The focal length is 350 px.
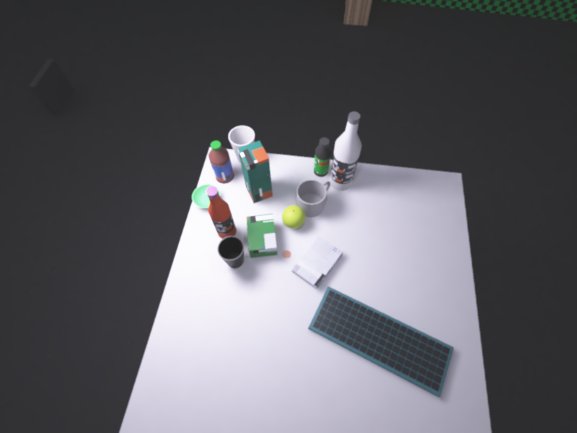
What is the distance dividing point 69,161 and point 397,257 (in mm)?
2104

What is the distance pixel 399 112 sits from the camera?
2.357 m

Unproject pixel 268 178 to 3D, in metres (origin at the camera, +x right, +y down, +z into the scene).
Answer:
(-0.060, -0.114, 1.056)

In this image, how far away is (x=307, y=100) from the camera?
242.3 centimetres

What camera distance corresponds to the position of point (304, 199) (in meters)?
1.140

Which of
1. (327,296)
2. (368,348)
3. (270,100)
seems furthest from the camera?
(270,100)

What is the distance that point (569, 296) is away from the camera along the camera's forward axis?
174.6cm

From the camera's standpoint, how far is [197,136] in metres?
2.278

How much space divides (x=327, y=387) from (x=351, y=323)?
17.0 centimetres

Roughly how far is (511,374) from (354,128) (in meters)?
1.414

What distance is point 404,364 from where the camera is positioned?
2.906 feet

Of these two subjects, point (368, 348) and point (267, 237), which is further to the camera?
point (267, 237)

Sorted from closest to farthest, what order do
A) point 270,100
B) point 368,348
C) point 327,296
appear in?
point 368,348 < point 327,296 < point 270,100

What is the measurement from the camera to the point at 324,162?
111.4 centimetres

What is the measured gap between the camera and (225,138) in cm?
226.7

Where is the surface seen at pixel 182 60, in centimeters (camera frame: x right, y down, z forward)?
(-80.2, -117.2, 263.9)

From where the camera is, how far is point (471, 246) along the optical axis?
1.883 metres

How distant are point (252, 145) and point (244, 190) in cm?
20.8

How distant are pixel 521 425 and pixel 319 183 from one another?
1.391 metres

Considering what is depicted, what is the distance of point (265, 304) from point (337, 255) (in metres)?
0.250

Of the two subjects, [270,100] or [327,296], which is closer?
[327,296]

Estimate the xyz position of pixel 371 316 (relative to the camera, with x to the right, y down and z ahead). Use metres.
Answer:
(0.225, 0.270, 0.948)
